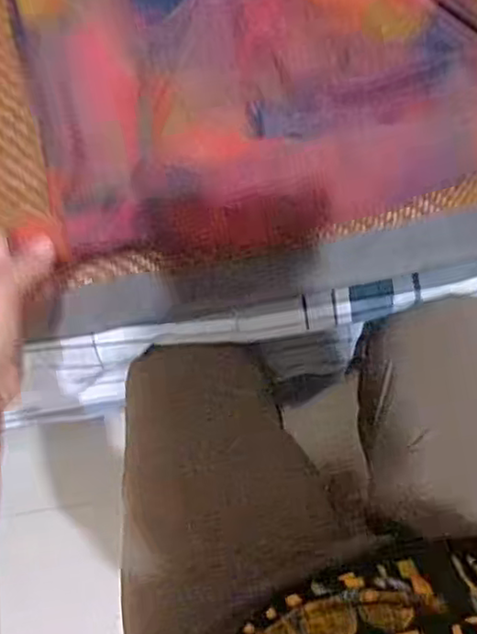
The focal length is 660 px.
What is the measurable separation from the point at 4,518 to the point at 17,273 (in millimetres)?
668

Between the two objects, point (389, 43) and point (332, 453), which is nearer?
point (389, 43)

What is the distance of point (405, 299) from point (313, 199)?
0.15 metres

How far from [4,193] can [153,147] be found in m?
0.14

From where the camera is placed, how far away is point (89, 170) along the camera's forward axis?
589 mm

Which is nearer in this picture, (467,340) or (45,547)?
(467,340)

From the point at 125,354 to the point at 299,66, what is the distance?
0.942ft

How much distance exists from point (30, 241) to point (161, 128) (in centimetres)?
18.7

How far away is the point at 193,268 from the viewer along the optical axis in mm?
566

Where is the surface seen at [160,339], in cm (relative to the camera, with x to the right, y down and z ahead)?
(-7.0, 2.2, 59.6)

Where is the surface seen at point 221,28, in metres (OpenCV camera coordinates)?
(-0.014, -0.239, 0.588)

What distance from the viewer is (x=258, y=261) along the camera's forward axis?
57.1cm

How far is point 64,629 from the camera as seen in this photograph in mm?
975

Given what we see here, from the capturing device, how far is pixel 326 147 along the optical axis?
48.2 centimetres

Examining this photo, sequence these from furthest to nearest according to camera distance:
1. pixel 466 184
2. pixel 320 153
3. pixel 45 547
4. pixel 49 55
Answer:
pixel 45 547
pixel 49 55
pixel 466 184
pixel 320 153

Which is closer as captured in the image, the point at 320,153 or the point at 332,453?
the point at 320,153

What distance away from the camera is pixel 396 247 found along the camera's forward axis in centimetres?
56.6

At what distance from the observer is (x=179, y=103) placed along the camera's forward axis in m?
0.58

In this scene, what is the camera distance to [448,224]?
56.0 cm

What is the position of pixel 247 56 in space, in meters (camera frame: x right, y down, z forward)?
(0.008, -0.215, 0.582)

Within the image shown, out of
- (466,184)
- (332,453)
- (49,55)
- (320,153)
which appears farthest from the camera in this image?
(332,453)

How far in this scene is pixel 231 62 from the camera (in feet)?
1.91

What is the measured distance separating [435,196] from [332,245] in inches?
3.64
